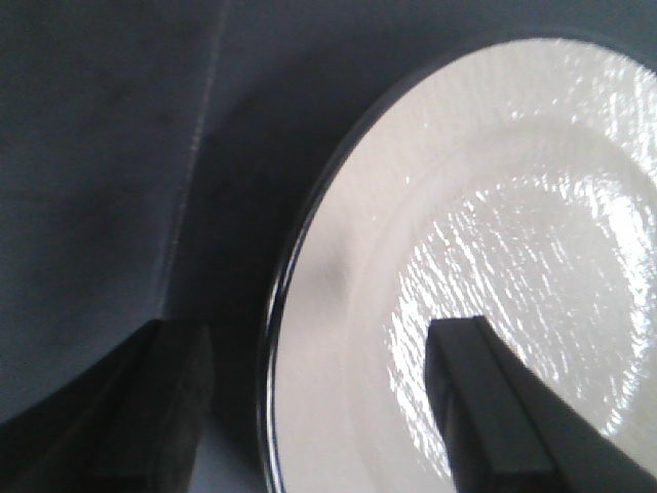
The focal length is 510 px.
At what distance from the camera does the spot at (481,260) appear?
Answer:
19.3 centimeters
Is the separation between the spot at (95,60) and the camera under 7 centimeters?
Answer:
no
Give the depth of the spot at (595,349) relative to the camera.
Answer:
21.6 centimeters
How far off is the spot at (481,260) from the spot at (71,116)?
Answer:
14.7 centimeters
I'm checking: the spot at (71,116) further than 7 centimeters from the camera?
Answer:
yes
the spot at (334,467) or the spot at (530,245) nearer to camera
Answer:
the spot at (334,467)
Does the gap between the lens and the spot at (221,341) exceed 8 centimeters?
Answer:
yes
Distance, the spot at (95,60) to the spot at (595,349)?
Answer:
21.8 centimeters
